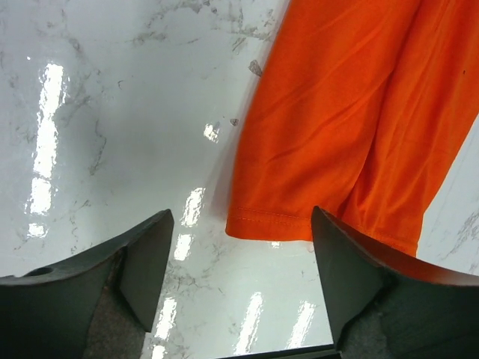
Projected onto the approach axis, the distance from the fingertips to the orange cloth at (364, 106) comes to 0.087 m.
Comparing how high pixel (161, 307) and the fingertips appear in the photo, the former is lower.
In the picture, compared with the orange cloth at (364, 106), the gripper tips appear lower.
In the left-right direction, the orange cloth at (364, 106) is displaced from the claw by 0.086 m right.
